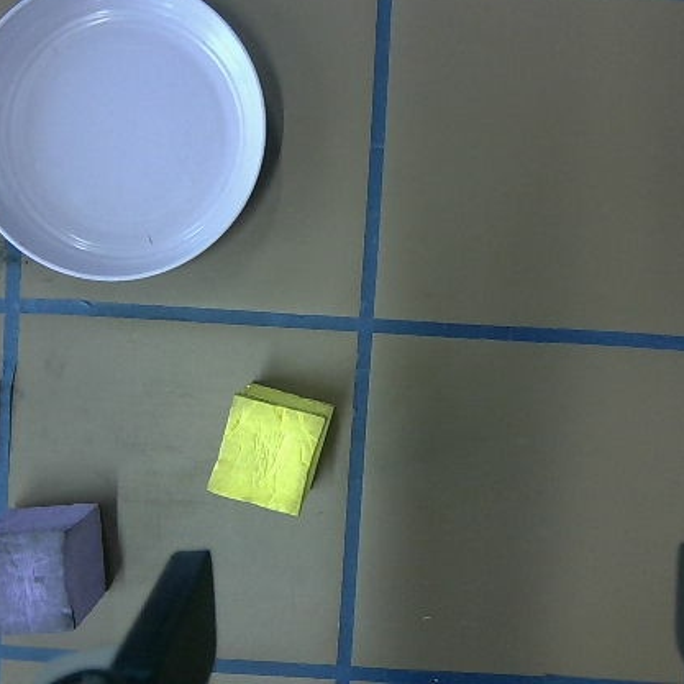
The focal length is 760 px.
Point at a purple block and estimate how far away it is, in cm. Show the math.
Location: (38, 556)
Opposite edges: (34, 509), (44, 631)
Size in pixels = sqrt((44 - 34)^2 + (631 - 509)^2) = 122 px
Physical size: about 7.6 cm
Distance from the camera = focal length * physical size / size in pixels = 760 * 7.6 / 122 = 47.3 cm
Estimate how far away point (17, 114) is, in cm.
50.7
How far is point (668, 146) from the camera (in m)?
0.516
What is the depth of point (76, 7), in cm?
50.0
